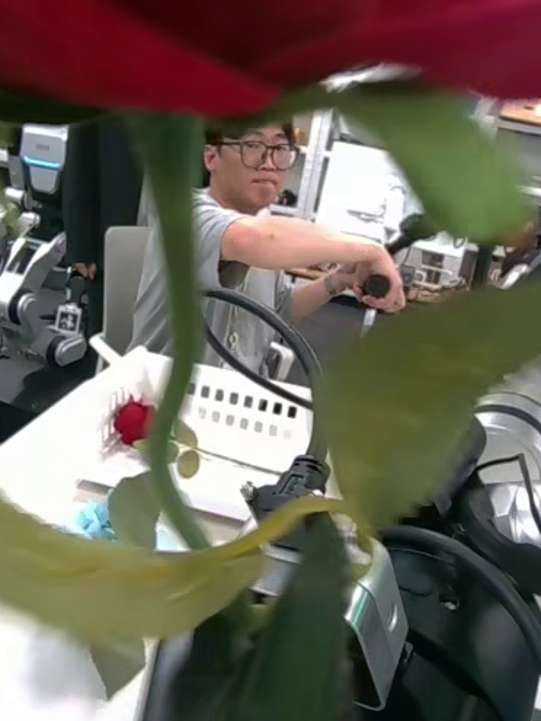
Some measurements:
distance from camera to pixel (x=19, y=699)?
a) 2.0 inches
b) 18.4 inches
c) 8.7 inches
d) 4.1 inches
b
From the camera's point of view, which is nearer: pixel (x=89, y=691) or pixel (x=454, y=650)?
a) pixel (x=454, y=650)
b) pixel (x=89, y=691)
a
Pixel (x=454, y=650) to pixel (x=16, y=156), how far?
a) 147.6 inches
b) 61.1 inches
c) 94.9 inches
c
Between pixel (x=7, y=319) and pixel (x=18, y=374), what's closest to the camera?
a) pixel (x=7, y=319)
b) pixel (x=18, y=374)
a
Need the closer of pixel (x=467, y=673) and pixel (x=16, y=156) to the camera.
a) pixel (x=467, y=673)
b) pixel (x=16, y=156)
a
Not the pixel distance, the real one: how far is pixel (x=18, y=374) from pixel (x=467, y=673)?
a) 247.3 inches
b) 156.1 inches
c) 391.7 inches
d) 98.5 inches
d
